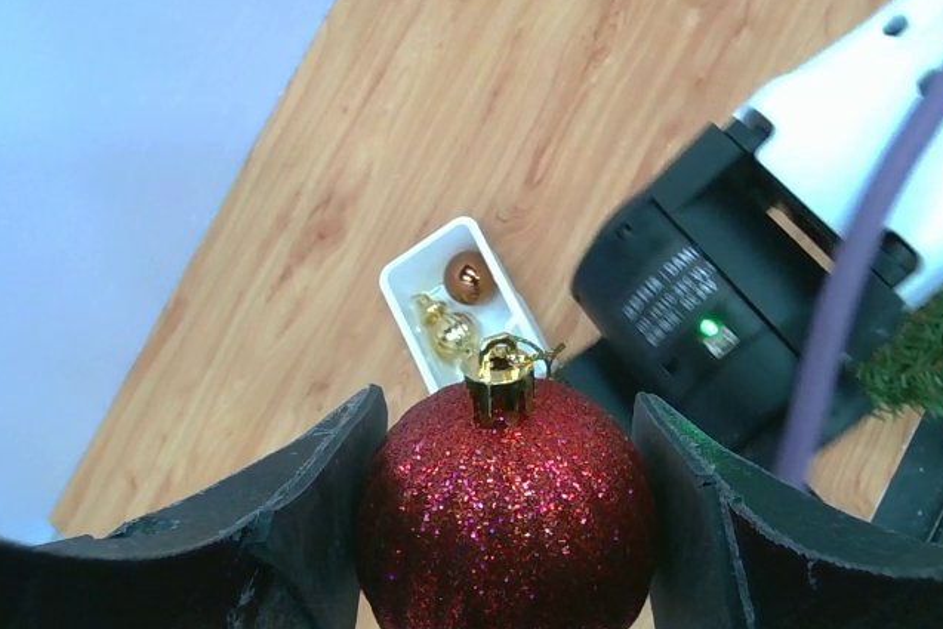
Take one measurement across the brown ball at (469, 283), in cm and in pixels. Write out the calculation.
True span: about 4.6 cm
Edges: (456, 255), (479, 303)
Apparent span = sqrt((479 - 456)^2 + (303 - 255)^2) = 53 px
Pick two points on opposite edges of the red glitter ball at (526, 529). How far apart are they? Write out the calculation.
True span: about 5.0 cm
Edges: (357, 529), (655, 529)
Apparent span = 655 - 357 = 298 px
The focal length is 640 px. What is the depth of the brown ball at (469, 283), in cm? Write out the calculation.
Depth = focal length * true span / apparent span = 640 * 4.6 / 53 = 55.5 cm
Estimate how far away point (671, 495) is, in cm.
10.9
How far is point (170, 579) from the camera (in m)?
0.05
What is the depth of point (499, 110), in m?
0.62
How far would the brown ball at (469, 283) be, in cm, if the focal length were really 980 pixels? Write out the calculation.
Depth = focal length * true span / apparent span = 980 * 4.6 / 53 = 85.1 cm
